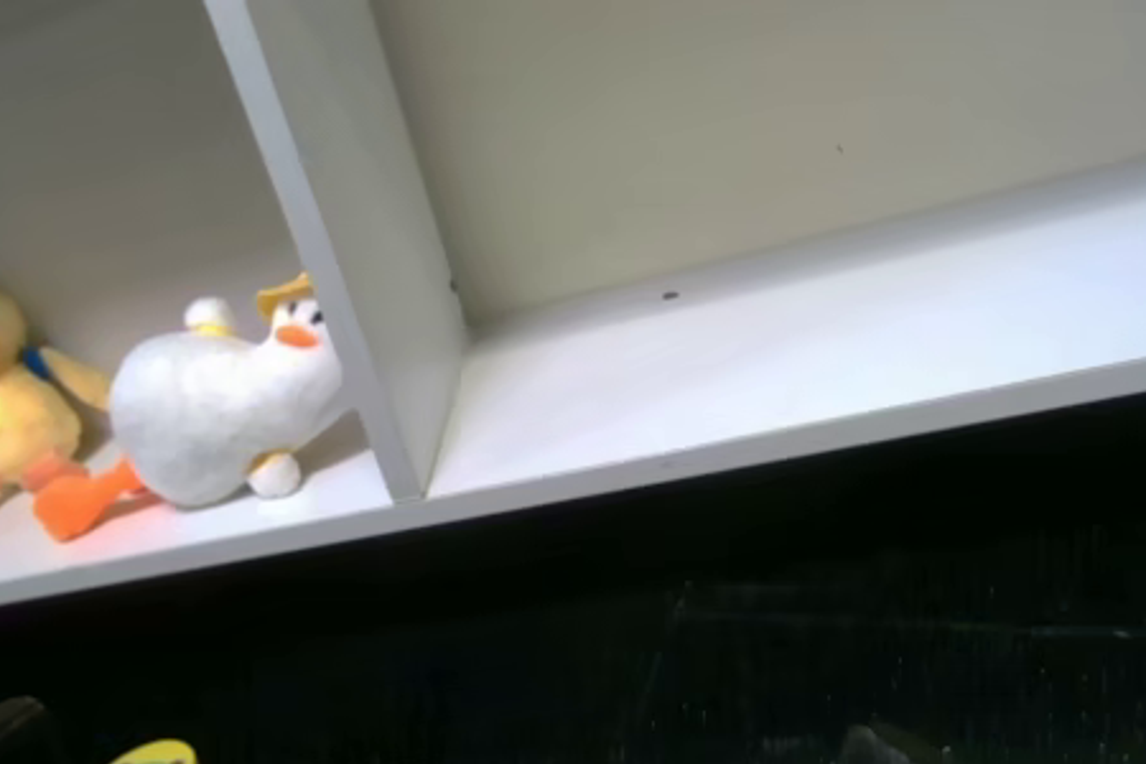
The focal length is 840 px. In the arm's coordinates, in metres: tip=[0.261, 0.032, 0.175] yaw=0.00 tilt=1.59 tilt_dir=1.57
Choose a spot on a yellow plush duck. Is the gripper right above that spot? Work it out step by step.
Yellow plush duck: pixel (16, 429)
Where the gripper would land: below the image
Gap right in the image ≈ -0.267 m
Gap up in the image ≈ 0.324 m
Image right, in the arm's axes = (cos(yaw), sin(yaw)) = (cos(0.00), sin(0.00)) = (1.000, 0.000)
Image up, in the arm's axes = (-sin(yaw), cos(yaw)) = (0.000, 1.000)
Move = gap right · image right + gap up · image up = -0.267 · (1.000, 0.000) + 0.324 · (0.000, 1.000) = (-0.267, 0.324) m
New position = tip + move = (0.261, 0.032) + (-0.267, 0.324) = (-0.006, 0.356) m
Length of the move = √((-0.267)² + 0.324²) = 0.420 m
Lined up (within 0.02 m)? 0.420 ≥ 0.02, so no
